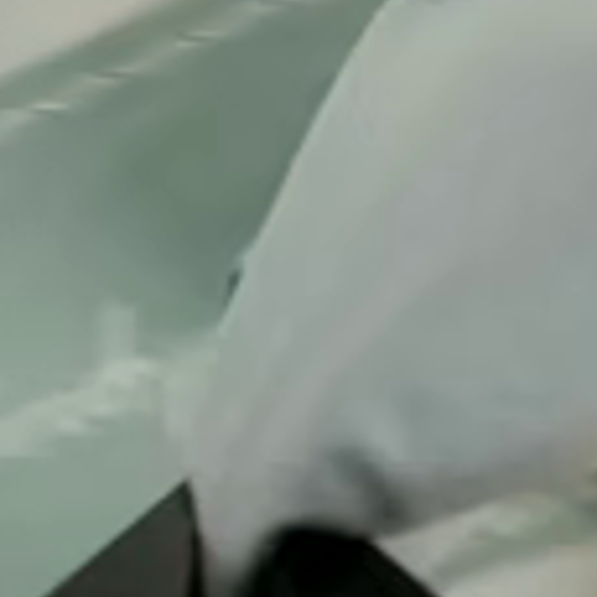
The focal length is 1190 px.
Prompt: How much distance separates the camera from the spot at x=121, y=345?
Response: approx. 486 millimetres

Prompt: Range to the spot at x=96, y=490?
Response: approx. 491 millimetres

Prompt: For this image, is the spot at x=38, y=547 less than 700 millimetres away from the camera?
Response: yes

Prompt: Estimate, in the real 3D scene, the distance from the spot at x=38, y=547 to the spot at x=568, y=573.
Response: approx. 214 millimetres

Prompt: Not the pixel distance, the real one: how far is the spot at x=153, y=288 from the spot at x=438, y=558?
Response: approx. 157 millimetres

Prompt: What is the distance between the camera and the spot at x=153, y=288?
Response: approx. 483 millimetres

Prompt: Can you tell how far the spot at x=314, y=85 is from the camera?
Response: approx. 470 millimetres

